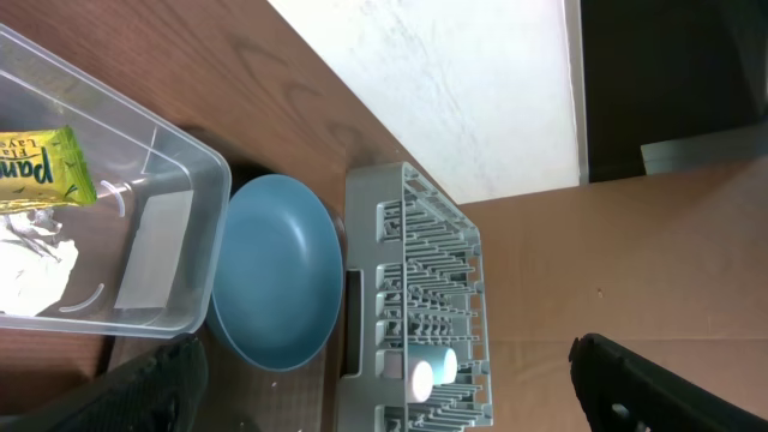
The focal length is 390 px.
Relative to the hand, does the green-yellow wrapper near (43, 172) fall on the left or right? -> Left
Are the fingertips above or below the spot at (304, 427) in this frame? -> Above
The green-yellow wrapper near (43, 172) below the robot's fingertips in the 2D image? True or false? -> False
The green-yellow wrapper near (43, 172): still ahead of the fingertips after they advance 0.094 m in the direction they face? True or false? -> True
